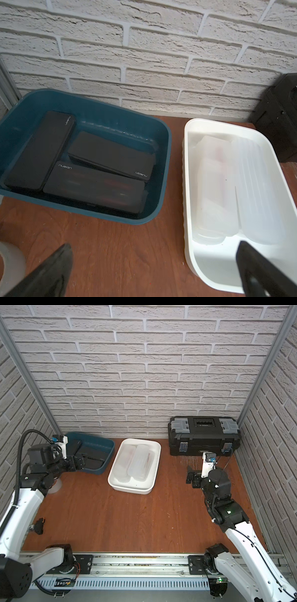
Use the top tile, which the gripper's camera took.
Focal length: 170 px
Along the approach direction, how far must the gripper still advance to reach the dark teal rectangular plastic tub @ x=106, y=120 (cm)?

37.6 centimeters

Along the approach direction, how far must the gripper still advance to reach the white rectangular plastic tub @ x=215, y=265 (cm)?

13.8 centimeters

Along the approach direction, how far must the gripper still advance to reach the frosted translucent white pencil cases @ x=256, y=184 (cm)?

22.2 centimeters

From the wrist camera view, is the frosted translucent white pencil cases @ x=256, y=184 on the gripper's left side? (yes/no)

No

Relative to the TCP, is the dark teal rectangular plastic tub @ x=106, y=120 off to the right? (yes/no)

No

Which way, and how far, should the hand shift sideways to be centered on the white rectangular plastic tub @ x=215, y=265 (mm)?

Right: 118 millimeters

